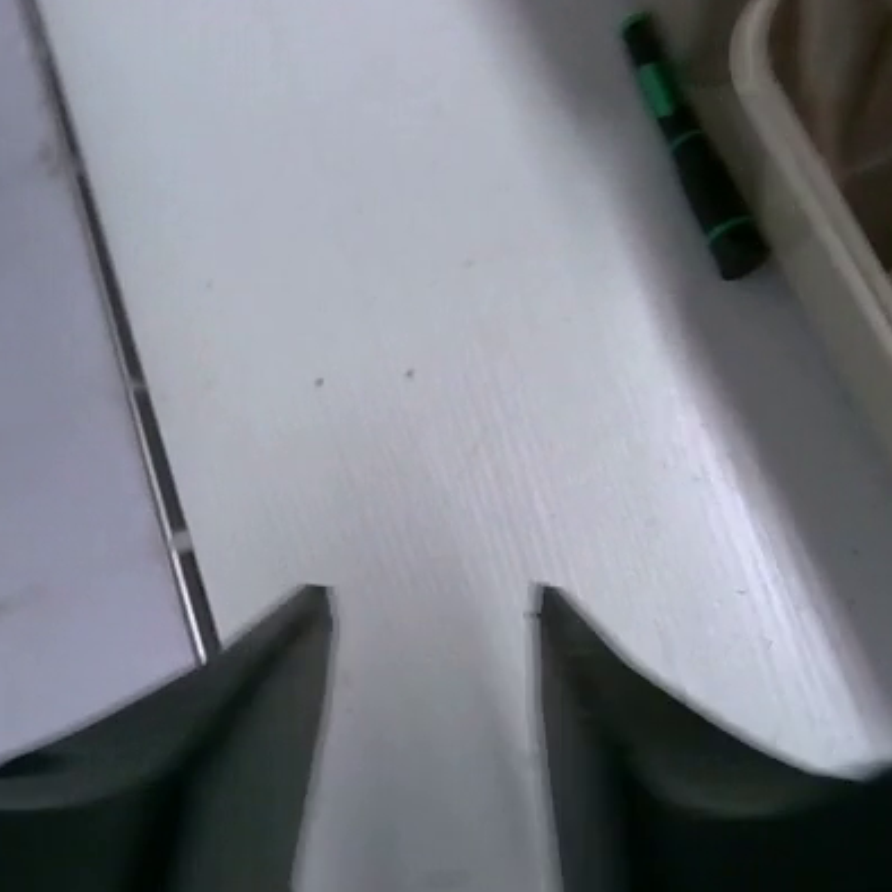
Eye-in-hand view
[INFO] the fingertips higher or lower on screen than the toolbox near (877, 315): lower
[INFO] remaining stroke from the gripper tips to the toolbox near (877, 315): 7.5 cm
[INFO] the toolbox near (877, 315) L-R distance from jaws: right 9.6 cm
